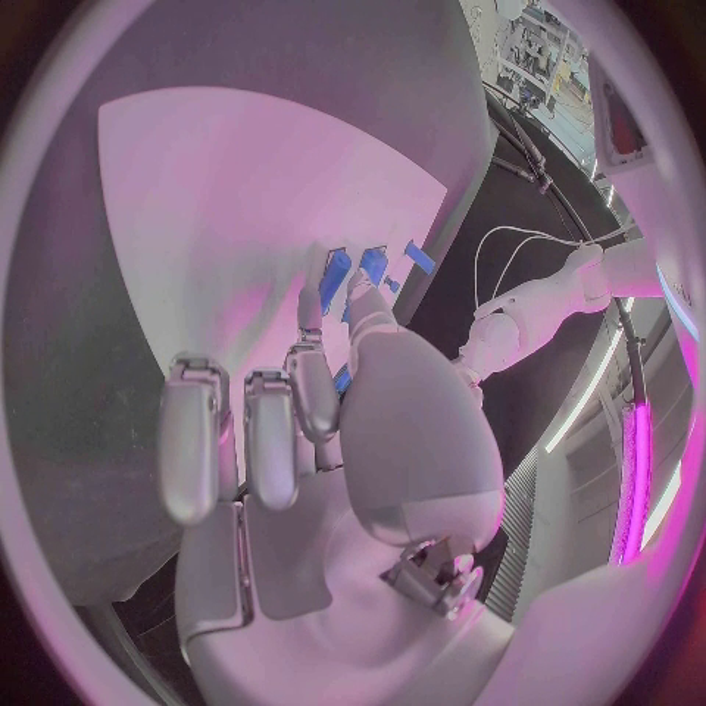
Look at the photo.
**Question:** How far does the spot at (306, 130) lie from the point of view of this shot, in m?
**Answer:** 0.07 m

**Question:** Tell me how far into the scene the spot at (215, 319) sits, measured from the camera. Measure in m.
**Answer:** 0.10 m

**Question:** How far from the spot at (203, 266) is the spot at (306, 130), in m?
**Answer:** 0.07 m

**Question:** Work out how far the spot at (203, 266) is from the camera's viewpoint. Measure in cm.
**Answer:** 8 cm

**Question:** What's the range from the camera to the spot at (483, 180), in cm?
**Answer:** 46 cm

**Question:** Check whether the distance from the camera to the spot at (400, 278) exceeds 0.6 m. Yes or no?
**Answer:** No

